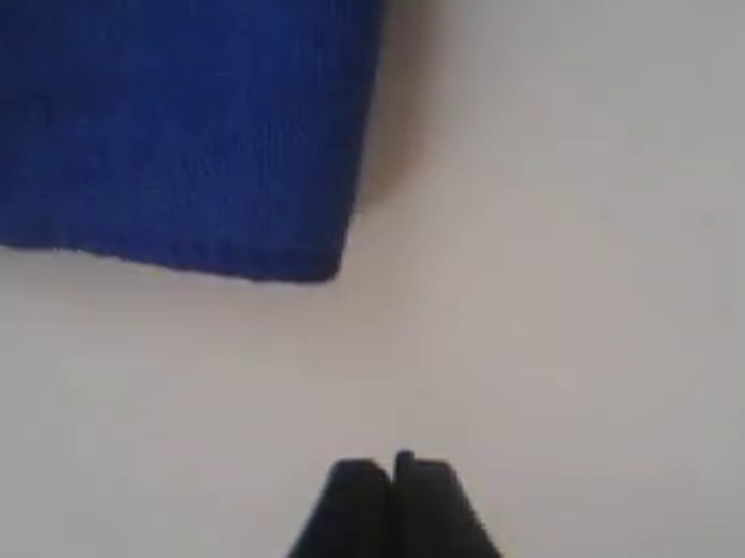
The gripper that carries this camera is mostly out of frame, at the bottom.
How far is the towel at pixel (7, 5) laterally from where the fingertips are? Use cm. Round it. left 6 centimeters
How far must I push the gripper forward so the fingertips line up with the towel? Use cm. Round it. about 8 centimeters
